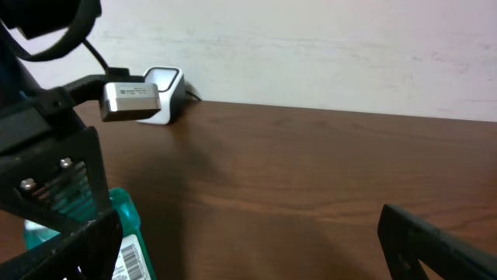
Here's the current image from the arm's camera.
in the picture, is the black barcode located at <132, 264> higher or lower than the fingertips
lower
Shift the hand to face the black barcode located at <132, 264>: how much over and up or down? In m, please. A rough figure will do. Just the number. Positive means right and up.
-0.08, -0.09
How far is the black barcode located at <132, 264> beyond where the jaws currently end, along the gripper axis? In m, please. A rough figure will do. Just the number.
0.06
